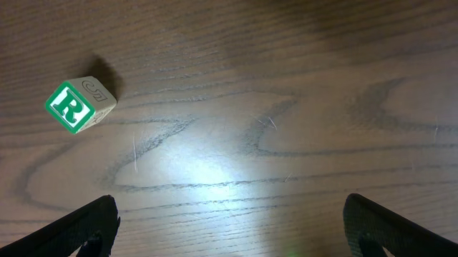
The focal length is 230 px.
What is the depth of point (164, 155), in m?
0.205
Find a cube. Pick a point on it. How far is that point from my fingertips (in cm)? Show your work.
Where the fingertips would meet: pixel (226, 212), depth ≈ 9.5 cm
Cube: pixel (81, 102), depth ≈ 16.3 cm
Forward = object depth - fingertip depth = 16.3 - 9.5 = 6.8 cm
Right of the fingertips ≈ -10.2 cm
Down from the fingertips ≈ -5.3 cm
Straight-line distance = √(forward² + right² + down²) = √(6.8² + (-10.2)² + (-5.3)²) = 13.4 cm
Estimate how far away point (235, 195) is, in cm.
21.2
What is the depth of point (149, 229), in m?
0.232
